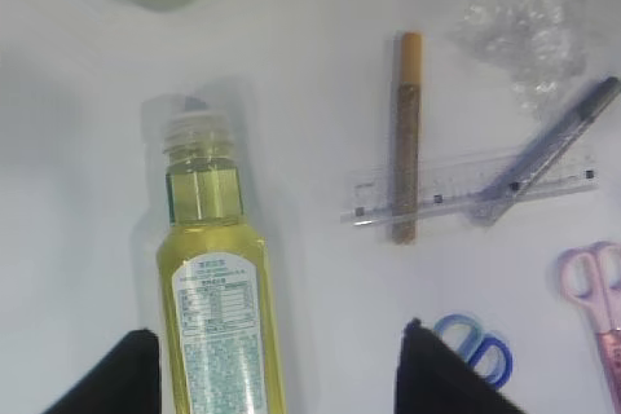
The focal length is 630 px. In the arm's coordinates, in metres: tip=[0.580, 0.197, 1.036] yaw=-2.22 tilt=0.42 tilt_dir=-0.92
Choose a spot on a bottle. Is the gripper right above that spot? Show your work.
Bottle: at (223, 331)
Going straight down, the gripper lands at: (226, 281)
Gap right in the image ≈ -0.001 m
Gap up in the image ≈ -0.026 m
Image right, in the arm's axes = (cos(yaw), sin(yaw)) = (cos(-2.22), sin(-2.22)) = (-0.605, -0.797)
Image up, in the arm's axes = (-sin(yaw), cos(yaw)) = (0.797, -0.605)
Move = gap right · image right + gap up · image up = -0.001 · (-0.605, -0.797) + (-0.026) · (0.797, -0.605) = (-0.020, 0.017) m
New position = tip + move = (0.580, 0.197) + (-0.020, 0.017) = (0.560, 0.214) m
Length of the move = √((-0.020)² + 0.017²) = 0.026 m
Lined up (within 0.02 m)? 0.026 ≥ 0.02, so no
